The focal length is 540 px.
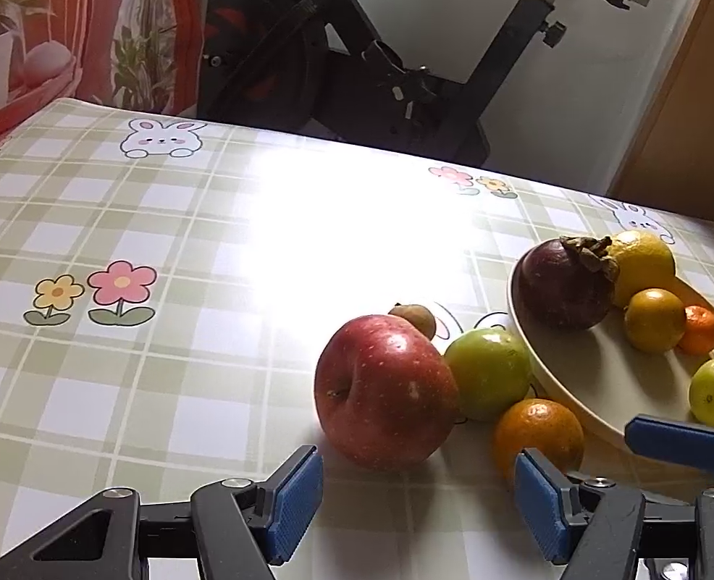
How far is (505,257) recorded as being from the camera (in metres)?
0.391

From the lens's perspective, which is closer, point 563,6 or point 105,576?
point 105,576

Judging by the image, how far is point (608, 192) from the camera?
2.315 feet

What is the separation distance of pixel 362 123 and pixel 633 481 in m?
1.044

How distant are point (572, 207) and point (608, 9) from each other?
3.075 feet

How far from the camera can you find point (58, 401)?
0.227 m

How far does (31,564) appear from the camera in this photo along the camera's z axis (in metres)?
0.065

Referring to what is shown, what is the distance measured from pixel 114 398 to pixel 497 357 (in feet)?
0.597

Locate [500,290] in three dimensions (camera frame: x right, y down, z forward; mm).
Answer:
(96, -1, 357)

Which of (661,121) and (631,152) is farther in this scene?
(631,152)

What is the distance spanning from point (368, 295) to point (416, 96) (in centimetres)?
64.8

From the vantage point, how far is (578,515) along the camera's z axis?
93mm

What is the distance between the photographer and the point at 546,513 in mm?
102

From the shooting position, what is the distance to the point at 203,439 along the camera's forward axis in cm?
23.0

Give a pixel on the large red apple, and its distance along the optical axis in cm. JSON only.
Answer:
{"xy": [382, 391], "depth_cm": 20.4}

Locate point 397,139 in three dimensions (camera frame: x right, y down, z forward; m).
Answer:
(0.082, -0.322, 1.129)

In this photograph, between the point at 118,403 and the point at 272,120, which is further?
the point at 272,120

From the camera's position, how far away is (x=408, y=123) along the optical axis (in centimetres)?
105.8
